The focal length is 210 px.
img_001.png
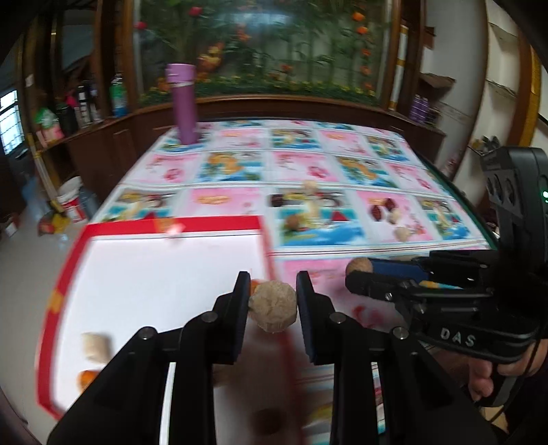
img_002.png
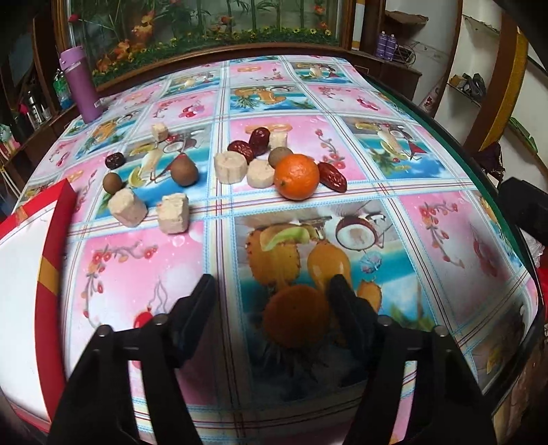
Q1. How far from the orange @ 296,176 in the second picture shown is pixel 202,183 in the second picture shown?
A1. 8.4 cm or so.

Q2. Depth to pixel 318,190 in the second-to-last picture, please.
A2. It's roughly 35.5 cm from the lens.

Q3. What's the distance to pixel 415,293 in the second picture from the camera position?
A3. That's 11.5 cm.

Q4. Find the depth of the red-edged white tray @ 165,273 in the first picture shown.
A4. Close to 21.2 cm.

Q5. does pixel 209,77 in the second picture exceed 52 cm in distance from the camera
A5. No

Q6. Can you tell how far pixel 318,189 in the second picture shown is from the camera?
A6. Maybe 17.0 cm.

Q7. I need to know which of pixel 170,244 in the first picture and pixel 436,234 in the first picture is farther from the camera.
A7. Probably pixel 436,234 in the first picture.

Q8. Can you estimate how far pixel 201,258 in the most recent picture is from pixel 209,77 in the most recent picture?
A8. Close to 43.6 cm.

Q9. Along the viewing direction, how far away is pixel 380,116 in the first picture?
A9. I'd estimate 121.9 cm.

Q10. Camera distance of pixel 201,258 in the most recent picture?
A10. Its depth is about 13.3 cm.

